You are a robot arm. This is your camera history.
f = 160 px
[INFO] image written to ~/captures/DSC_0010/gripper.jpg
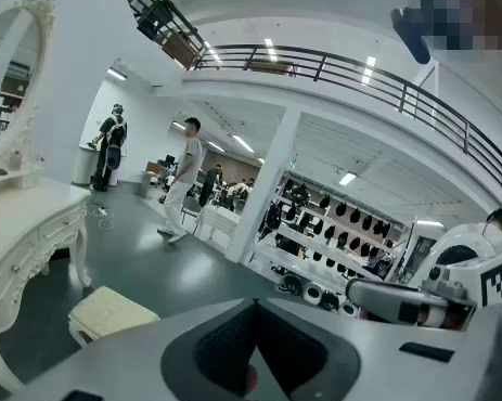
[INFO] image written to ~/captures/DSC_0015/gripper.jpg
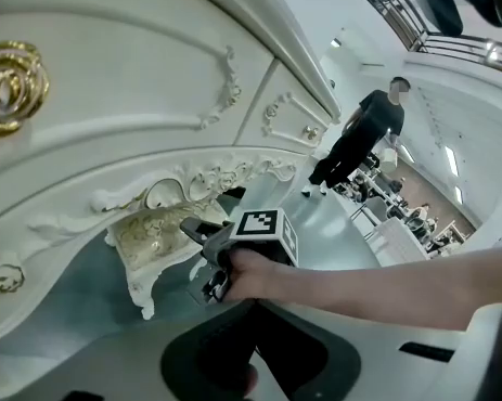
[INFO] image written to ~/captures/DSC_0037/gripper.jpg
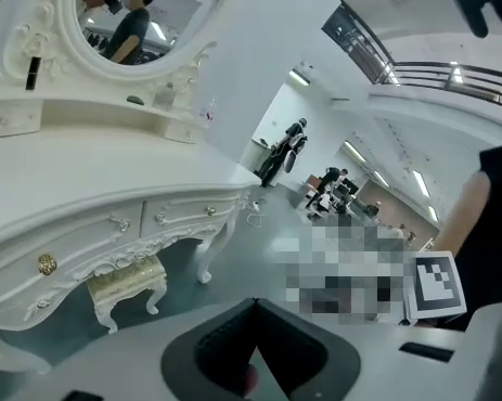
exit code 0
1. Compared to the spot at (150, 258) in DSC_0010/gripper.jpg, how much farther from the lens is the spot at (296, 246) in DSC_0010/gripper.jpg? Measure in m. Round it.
1.1 m
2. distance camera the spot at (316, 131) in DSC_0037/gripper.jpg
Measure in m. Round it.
3.9 m
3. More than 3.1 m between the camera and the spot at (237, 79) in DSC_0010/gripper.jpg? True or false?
false
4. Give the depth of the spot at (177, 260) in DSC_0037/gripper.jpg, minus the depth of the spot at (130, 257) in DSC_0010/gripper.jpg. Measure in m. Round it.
-0.4 m
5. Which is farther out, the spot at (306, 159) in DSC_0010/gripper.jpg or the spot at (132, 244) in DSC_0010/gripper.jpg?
the spot at (306, 159) in DSC_0010/gripper.jpg
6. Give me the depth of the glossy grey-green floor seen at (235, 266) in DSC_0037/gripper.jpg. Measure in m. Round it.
1.2 m
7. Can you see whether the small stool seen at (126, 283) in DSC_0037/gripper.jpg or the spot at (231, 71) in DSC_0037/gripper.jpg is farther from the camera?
the spot at (231, 71) in DSC_0037/gripper.jpg
